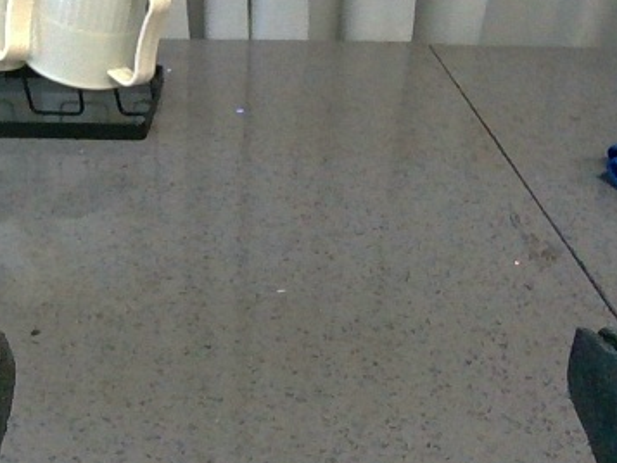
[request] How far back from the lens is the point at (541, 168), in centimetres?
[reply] about 51.4 centimetres
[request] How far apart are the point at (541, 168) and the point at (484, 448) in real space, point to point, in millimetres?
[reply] about 274 millimetres
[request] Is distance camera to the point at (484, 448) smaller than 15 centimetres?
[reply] no
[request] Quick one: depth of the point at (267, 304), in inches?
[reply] about 14.1 inches
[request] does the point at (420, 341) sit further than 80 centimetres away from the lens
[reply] no
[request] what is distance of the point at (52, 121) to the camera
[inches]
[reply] about 19.9 inches
